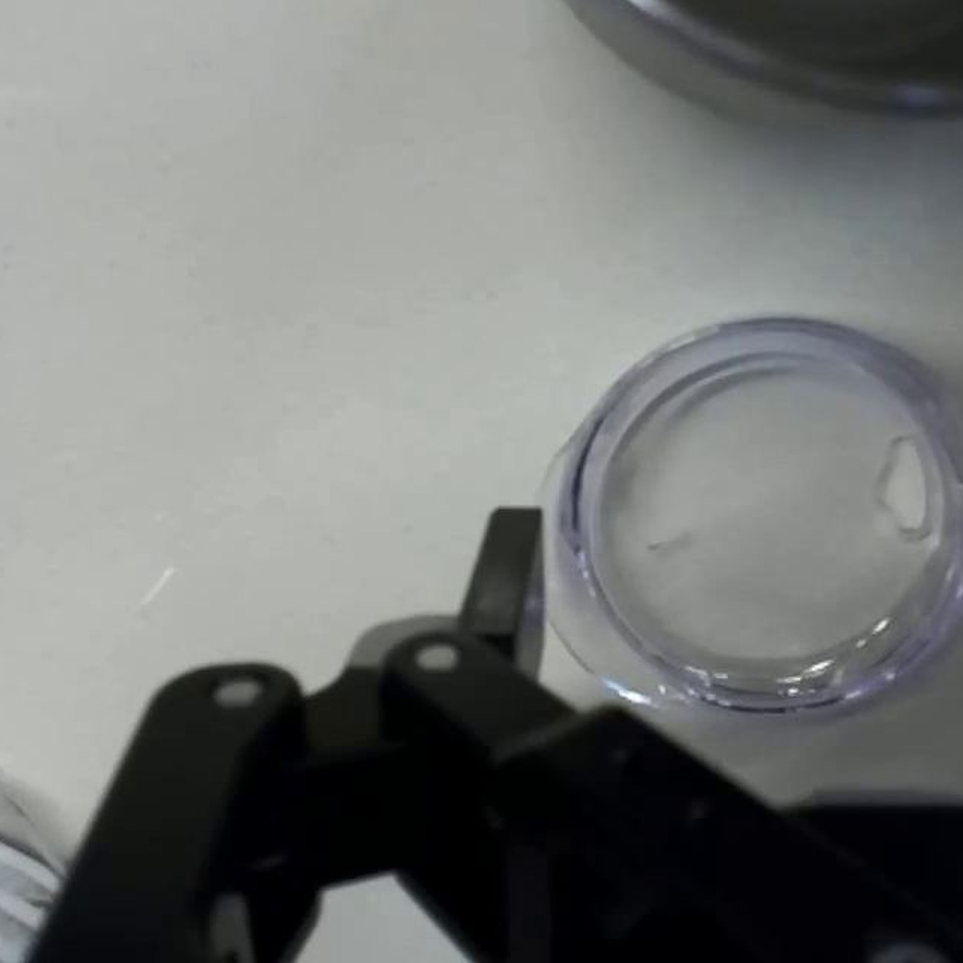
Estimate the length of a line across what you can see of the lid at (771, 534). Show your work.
True span ≈ 7.6 cm
Edges: (771, 318), (771, 713)
Span in pixels = 713 - 318 = 395 px
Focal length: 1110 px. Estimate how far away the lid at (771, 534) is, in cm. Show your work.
Distance = focal length * true span / span in pixels = 1110 * 7.6 / 395 = 21.4 cm
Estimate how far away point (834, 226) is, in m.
0.19
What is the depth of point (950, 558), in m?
0.20
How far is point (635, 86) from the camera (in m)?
0.18
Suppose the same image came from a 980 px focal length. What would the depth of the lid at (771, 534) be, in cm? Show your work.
Distance = focal length * true span / span in pixels = 980 * 7.6 / 395 = 18.9 cm
